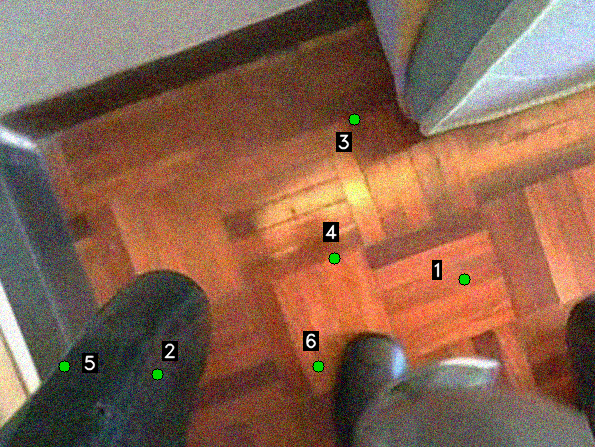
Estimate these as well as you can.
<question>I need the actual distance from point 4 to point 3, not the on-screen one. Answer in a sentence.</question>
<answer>Taking depth into account, point 4 and point 3 are 14.6cm apart.</answer>
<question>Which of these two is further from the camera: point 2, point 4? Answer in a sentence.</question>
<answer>Of point 2 and point 4, the one farther from the camera is point 4.</answer>
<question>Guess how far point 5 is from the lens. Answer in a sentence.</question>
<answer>The camera is separated from point 5 by 7.0cm.</answer>
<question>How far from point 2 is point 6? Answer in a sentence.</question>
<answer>As the crow flies, point 6 to point 2 is 59.5cm.</answer>
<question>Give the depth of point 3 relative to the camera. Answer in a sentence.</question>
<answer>The distance from the camera to point 3 is 65.1cm.</answer>
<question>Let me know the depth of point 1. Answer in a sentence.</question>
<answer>The camera is separated from point 1 by 64.6cm.</answer>
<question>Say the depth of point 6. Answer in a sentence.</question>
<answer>From the viewpoint of this photo, point 6 is 65.5cm away.</answer>
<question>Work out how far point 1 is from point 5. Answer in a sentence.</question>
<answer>The distance from point 1 to point 5 is 61.1cm.</answer>
